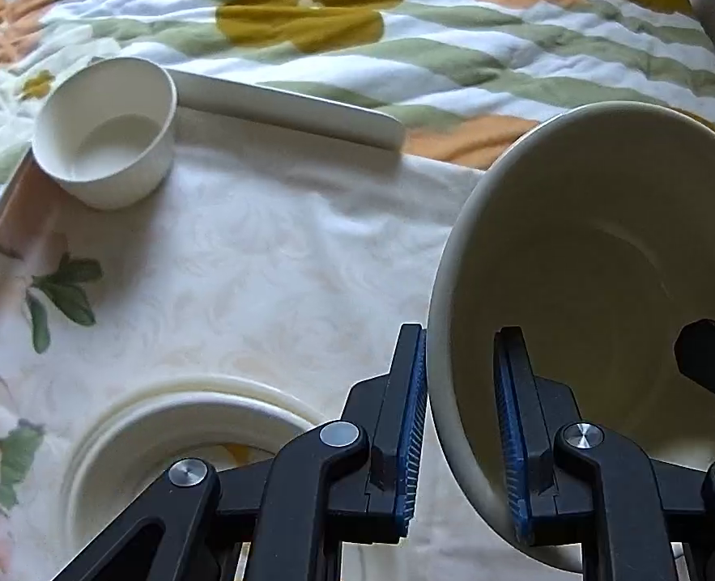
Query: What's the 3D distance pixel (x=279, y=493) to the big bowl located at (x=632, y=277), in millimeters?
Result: roughly 119mm
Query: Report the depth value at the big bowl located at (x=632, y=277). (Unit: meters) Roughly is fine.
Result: roughly 0.14m
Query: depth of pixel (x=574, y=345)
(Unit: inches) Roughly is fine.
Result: roughly 5in
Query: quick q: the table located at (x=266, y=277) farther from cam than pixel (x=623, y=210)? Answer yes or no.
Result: yes
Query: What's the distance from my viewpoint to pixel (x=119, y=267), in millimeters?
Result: roughly 298mm
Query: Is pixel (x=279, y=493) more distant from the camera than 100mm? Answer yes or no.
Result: no
